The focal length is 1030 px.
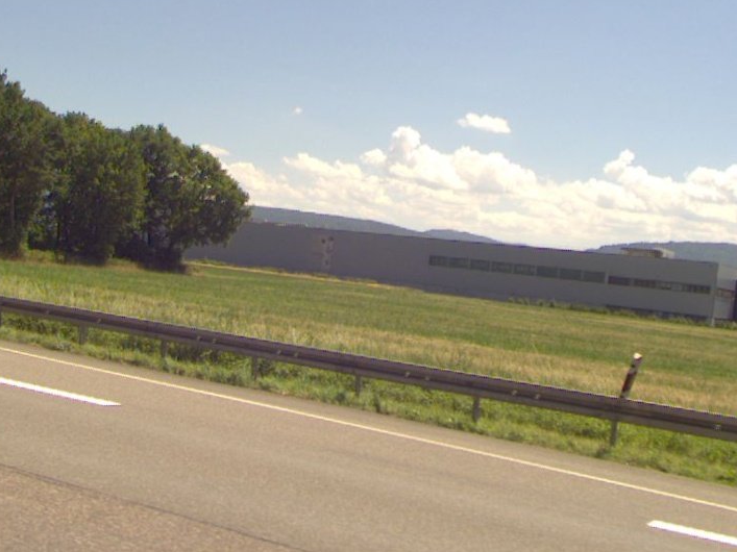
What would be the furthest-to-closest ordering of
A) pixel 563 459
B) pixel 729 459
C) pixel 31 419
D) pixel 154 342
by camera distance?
pixel 154 342
pixel 729 459
pixel 563 459
pixel 31 419

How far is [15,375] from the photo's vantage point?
1318cm

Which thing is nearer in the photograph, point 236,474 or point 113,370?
point 236,474

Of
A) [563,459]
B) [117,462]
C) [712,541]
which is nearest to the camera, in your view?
[117,462]

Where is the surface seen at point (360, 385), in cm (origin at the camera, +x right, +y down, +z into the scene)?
(-15, 162, 1572)

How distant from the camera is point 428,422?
48.2 feet

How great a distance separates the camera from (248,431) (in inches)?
429

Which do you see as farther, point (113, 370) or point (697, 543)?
point (113, 370)

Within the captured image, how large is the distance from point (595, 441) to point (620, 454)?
171 cm

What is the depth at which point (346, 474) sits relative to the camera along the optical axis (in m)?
9.00

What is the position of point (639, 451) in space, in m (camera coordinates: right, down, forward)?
(3.65, 2.29, 14.14)

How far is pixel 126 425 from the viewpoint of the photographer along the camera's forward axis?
10.1 metres

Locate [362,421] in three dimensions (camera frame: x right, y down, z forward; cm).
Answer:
(-10, 182, 1334)

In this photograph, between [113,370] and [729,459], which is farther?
[113,370]

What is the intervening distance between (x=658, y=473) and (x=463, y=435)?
242 centimetres

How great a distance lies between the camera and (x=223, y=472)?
321 inches

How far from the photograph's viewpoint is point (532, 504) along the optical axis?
8837mm

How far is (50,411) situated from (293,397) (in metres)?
5.64

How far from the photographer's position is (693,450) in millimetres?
14889

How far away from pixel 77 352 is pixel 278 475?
1025cm

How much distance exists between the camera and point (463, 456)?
36.8 ft

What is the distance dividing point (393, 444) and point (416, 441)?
60 centimetres

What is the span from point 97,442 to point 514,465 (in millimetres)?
4554
